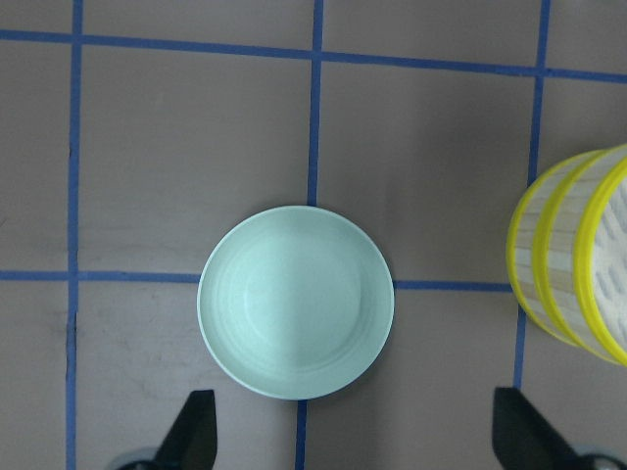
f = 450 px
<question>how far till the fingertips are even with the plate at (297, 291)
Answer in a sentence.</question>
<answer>The plate at (297, 291) lies ahead of the gripper tips, along the gripper axis, by 32.3 cm.</answer>
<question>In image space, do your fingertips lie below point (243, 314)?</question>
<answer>Yes.</answer>
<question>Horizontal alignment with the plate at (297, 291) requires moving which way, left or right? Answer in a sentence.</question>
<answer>The plate at (297, 291) is positioned to the gripper's left.</answer>
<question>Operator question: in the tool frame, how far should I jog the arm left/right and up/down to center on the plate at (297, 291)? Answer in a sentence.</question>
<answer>The in-plane displacement from the gripper axis to the plate at (297, 291) amounts to 3.3 cm left and 3.5 cm down.</answer>
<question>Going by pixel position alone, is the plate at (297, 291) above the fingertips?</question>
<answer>Yes.</answer>
